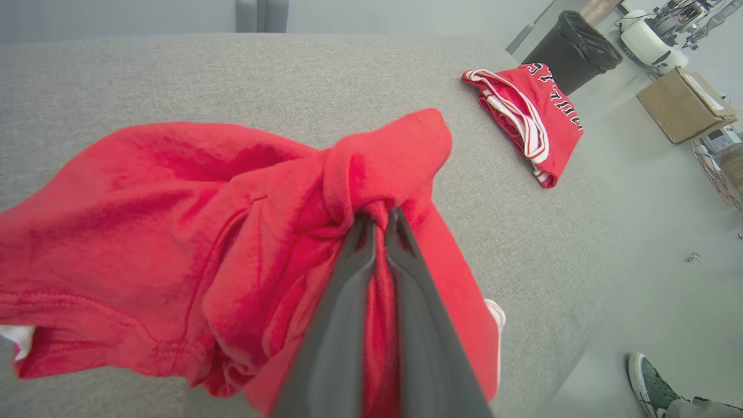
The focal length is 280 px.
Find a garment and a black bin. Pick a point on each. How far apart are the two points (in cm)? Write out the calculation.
Garment: pixel (525, 102), depth: about 39.9 cm
Black bin: pixel (573, 50), depth: about 96.9 cm
Offset across the image: about 62.7 cm
Depth offset = 96.9 - 39.9 = 57.0 cm
Straight-line distance = sqrt(offset across the image^2 + depth offset^2) = sqrt(62.7^2 + 57.0^2) = 84.7 cm
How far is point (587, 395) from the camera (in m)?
0.724
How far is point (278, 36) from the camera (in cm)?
33.3
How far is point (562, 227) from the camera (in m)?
0.358
